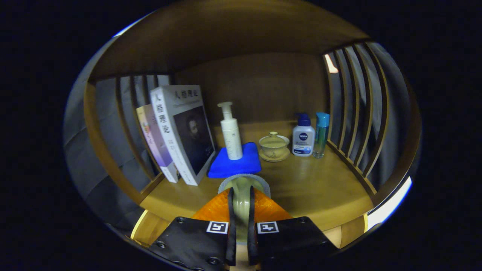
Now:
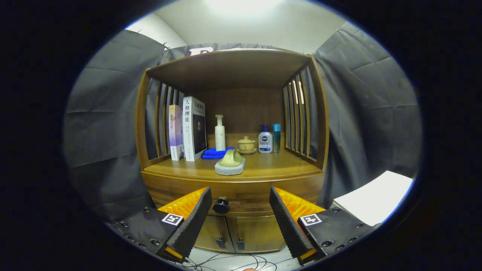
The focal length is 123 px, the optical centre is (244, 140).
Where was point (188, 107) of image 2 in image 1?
[161, 107]
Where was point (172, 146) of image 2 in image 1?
[162, 167]
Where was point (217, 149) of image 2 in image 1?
[231, 156]
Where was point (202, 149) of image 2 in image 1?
[207, 157]
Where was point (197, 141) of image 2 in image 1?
[195, 152]
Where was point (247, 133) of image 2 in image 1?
[274, 122]
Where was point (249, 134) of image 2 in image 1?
[277, 123]
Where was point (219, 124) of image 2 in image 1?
[227, 117]
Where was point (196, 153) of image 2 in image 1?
[198, 171]
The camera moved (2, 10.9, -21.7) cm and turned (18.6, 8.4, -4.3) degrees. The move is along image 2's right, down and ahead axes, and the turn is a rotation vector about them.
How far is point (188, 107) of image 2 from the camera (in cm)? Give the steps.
Match in image 1: (161, 107)
Lens distortion: too large to triangulate
Depth by eye ≈ 39.8 cm
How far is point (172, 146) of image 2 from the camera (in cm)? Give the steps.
Match in image 1: (162, 167)
Lens distortion: too large to triangulate
Depth by eye ≈ 40.7 cm
